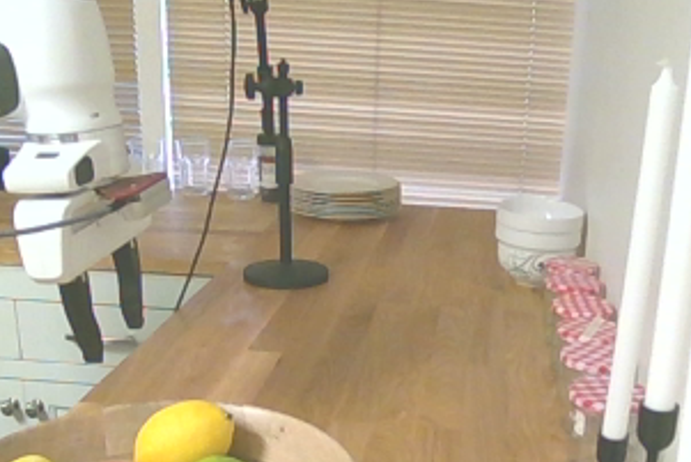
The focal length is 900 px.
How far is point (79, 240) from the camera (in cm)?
81.9
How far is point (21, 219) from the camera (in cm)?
78.1
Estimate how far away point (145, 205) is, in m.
0.949
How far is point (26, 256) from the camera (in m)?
0.788
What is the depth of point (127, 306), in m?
0.950
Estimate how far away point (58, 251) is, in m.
0.783
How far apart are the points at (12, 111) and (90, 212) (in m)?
0.110
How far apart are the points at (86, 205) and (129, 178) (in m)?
0.088
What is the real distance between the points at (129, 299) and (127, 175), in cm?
13.1
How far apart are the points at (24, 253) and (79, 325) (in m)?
0.097
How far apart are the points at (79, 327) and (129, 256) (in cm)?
10.3
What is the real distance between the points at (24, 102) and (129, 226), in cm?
16.0
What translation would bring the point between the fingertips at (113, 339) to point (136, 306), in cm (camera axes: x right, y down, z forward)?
1.5, -3.3, 2.8
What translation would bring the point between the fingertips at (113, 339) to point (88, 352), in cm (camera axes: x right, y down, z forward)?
-0.9, 1.2, -4.6
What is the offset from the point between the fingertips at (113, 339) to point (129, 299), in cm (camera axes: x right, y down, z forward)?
0.8, -4.0, 2.6
